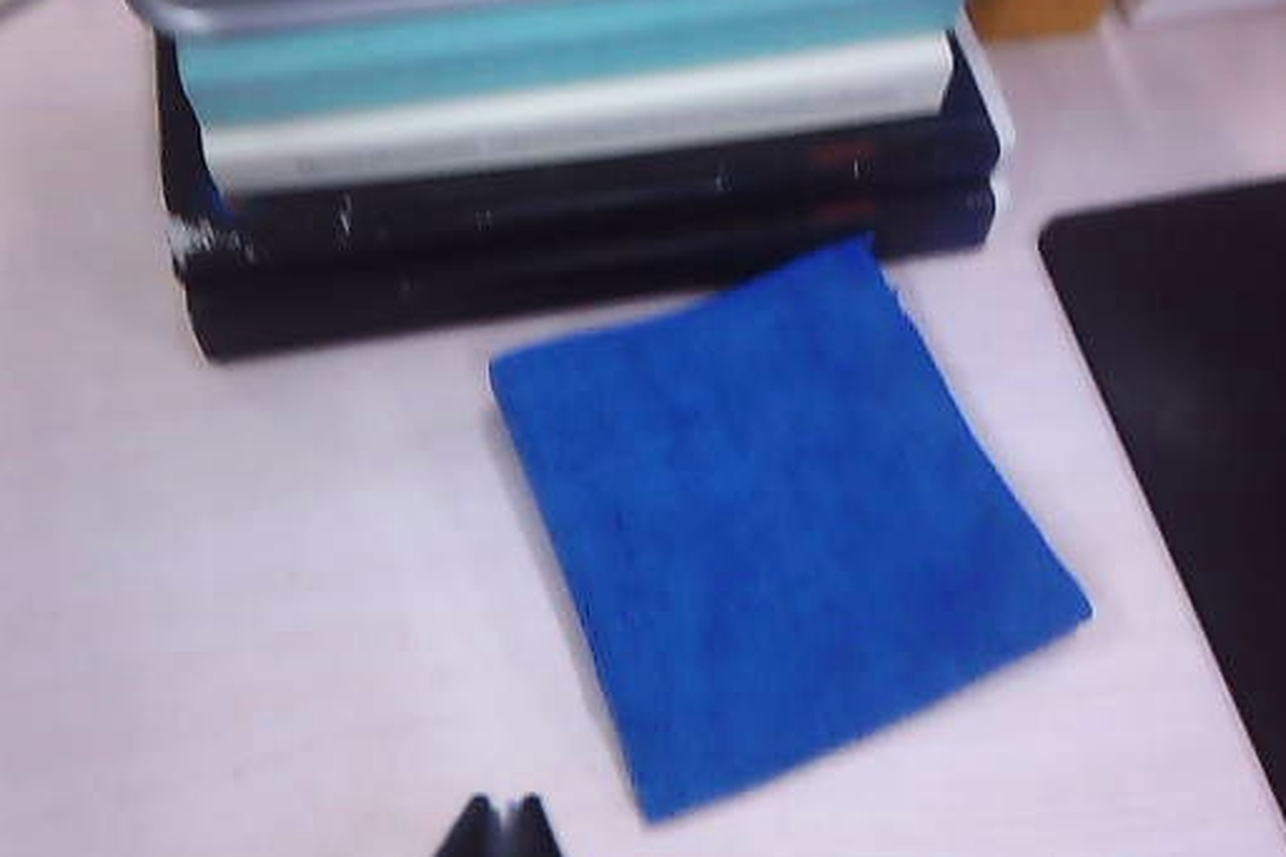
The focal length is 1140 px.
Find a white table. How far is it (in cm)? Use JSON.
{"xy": [169, 620], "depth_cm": 37.0}
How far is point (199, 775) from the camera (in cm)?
35.0
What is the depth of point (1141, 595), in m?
0.387
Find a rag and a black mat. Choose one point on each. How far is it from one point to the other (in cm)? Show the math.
Rag: at (785, 529), depth ≈ 37.9 cm
Black mat: at (1262, 474), depth ≈ 40.5 cm
Gap across the image ≈ 17.2 cm
Depth gap = 40.5 - 37.9 = 2.6 cm
Straight-line distance = √(gap across the image² + depth gap²) = √(17.2² + 2.6²) = 17.4 cm
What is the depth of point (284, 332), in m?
0.398
